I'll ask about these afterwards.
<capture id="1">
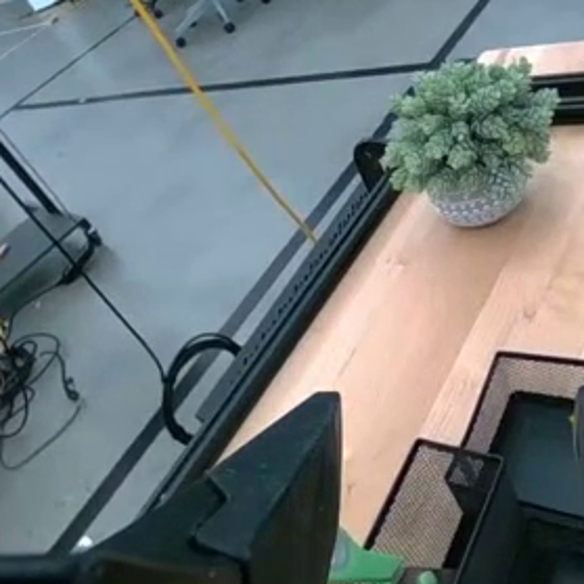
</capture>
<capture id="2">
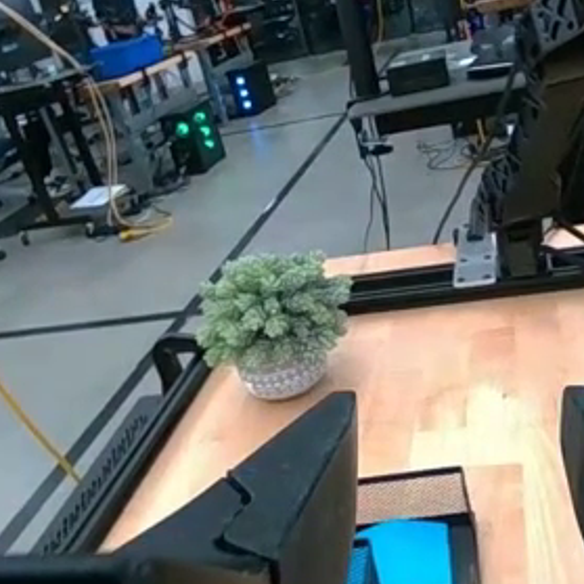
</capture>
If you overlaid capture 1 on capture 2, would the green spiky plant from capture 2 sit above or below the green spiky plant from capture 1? below
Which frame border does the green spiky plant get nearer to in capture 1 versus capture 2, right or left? right
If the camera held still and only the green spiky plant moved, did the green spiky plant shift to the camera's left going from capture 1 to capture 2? yes
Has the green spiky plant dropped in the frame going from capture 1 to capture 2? yes
